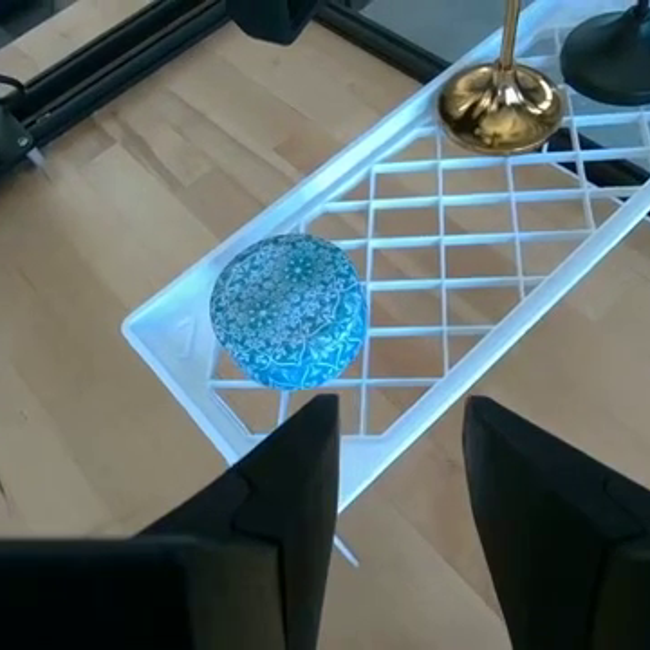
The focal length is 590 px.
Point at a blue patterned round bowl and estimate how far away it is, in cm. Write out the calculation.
Pixel: (289, 306)
Endpoints: (249, 247), (335, 376)
Apparent size = sqrt((335 - 249)^2 + (376 - 247)^2) = 155 px
Physical size: about 6.6 cm
Depth = focal length * physical size / apparent size = 590 * 6.6 / 155 = 25.1 cm
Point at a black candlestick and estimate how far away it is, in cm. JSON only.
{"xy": [631, 51], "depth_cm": 30.3}
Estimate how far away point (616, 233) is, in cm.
26.7
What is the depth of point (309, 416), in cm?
9.4
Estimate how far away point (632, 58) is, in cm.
30.3
